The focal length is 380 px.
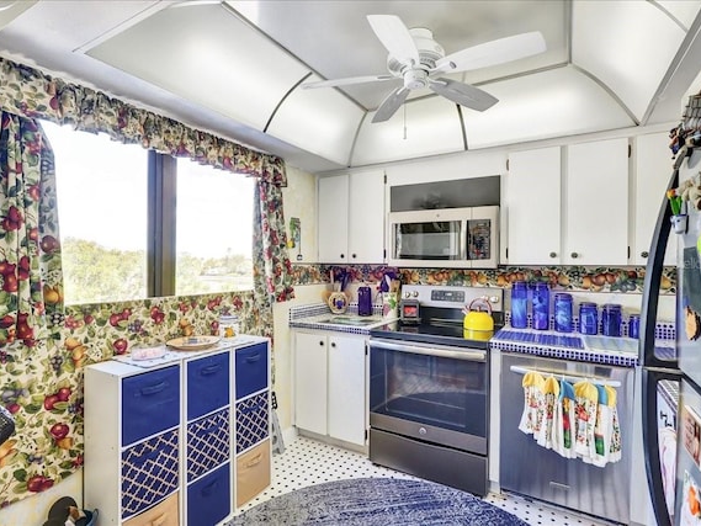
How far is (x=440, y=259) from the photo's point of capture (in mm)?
2811

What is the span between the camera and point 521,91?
2479 mm

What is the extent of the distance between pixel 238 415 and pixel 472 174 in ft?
7.48

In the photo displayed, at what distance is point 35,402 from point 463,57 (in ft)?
7.73

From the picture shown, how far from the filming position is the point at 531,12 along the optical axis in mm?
1855

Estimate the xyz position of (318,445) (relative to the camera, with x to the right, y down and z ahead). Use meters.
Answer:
(-0.26, 1.47, 3.06)

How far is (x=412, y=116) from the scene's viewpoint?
284 cm

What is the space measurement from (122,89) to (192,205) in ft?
2.63

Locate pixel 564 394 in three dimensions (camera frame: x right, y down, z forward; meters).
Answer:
(1.18, 0.73, 2.13)

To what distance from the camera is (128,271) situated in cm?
210

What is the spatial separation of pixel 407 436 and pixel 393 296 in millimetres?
1115

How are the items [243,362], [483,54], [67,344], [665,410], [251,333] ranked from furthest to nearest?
1. [251,333]
2. [243,362]
3. [67,344]
4. [483,54]
5. [665,410]

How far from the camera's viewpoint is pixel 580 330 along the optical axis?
2595 mm

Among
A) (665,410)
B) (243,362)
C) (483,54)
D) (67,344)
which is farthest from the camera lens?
(243,362)

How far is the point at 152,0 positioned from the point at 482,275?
8.54 ft

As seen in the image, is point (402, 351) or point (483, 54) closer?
point (483, 54)

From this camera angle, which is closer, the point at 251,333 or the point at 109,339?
the point at 109,339

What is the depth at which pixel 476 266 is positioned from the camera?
8.78 feet

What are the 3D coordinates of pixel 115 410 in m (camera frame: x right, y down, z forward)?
(-1.06, 0.67, 1.69)

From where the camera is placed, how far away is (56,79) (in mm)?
1673

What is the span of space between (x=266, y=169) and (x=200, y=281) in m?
0.95

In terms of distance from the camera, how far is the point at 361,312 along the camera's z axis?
3.43m

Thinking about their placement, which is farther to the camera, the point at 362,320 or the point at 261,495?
the point at 362,320
